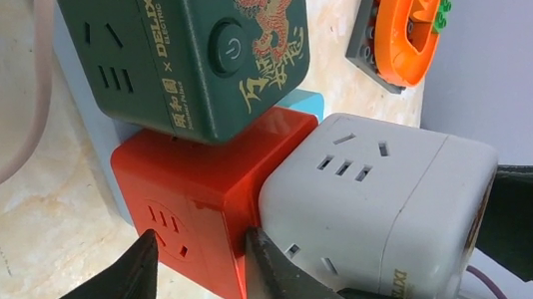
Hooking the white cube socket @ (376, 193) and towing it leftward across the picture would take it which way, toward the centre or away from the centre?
Toward the centre

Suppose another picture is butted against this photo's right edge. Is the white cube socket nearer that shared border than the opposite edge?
Yes

